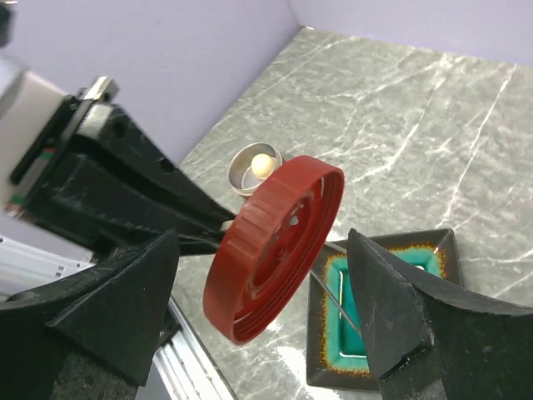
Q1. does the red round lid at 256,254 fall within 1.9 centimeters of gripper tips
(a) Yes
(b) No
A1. (a)

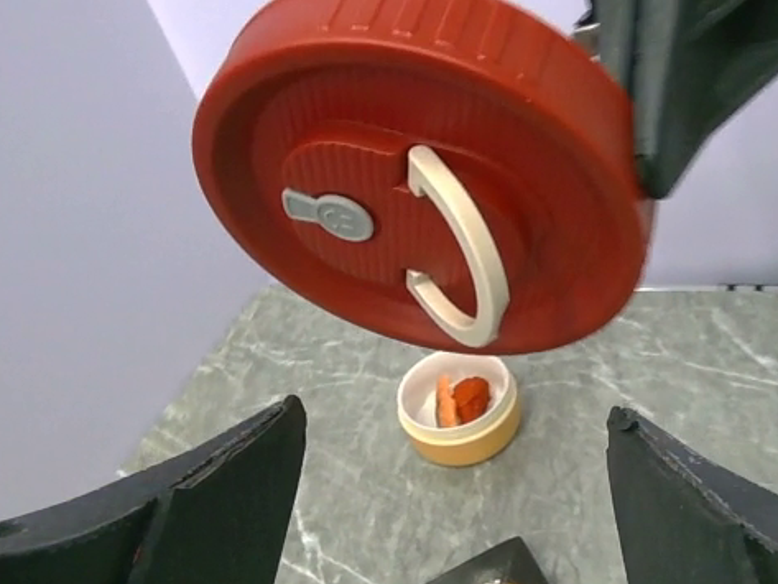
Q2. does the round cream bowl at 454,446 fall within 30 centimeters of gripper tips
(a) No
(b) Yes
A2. (a)

